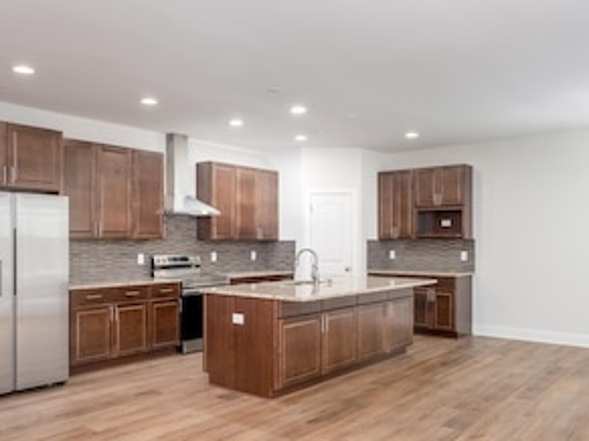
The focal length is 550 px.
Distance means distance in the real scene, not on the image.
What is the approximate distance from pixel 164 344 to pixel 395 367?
258 centimetres

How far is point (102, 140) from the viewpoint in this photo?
6.30 m

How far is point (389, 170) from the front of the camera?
843cm

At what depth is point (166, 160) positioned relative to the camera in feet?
22.7

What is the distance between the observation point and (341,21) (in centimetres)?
351

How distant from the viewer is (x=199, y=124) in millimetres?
6457

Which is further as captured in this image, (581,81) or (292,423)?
(581,81)

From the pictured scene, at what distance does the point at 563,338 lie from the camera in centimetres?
702

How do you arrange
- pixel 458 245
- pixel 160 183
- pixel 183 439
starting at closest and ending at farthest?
pixel 183 439
pixel 160 183
pixel 458 245

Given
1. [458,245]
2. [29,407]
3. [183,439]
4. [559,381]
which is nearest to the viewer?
[183,439]

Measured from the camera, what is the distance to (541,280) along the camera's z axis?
722cm

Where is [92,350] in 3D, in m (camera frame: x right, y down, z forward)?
(-2.05, 1.33, 5.48)

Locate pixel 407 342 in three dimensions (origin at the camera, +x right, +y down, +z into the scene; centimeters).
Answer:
(128, 141, 625)

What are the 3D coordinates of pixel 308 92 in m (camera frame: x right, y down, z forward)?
(0.12, -1.18, 5.16)

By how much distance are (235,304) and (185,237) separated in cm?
263

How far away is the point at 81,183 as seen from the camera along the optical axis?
5911 millimetres

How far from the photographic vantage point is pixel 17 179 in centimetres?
506

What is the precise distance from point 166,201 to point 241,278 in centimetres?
142

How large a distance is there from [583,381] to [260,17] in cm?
440

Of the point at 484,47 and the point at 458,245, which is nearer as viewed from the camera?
the point at 484,47

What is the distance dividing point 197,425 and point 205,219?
12.9 ft

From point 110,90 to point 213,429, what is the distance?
3.08 m

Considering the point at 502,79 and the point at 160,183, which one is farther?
the point at 160,183
